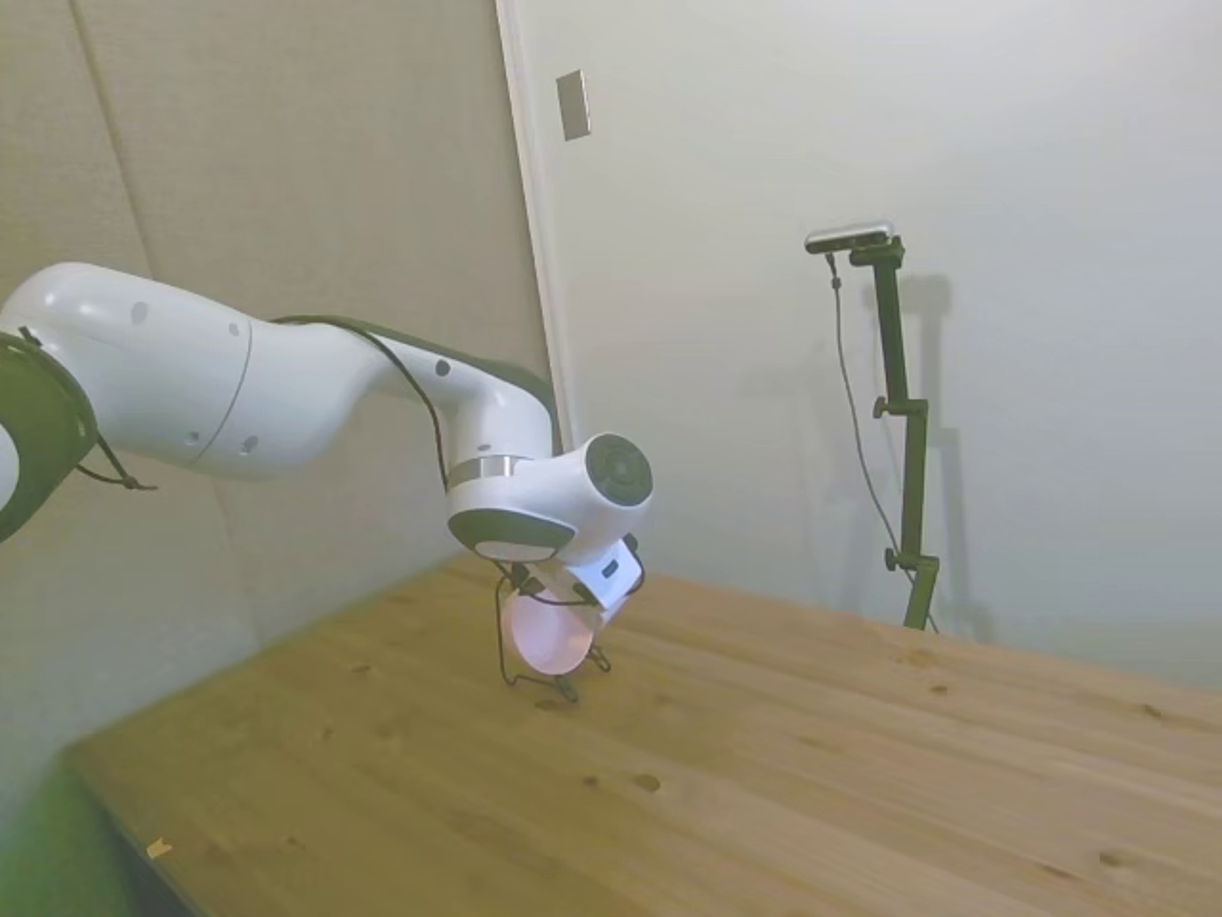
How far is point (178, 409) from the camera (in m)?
0.44
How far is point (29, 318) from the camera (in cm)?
39.9
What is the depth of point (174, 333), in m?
0.43
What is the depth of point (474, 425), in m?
0.66
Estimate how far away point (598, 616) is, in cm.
77.9
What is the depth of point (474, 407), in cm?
66.7
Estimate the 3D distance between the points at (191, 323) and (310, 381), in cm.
7.7
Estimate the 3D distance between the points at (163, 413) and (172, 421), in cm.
0.7
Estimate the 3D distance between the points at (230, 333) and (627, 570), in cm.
44.2
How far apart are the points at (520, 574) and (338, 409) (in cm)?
40.9
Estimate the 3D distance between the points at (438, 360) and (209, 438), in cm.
21.2
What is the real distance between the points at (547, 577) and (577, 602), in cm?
4.4
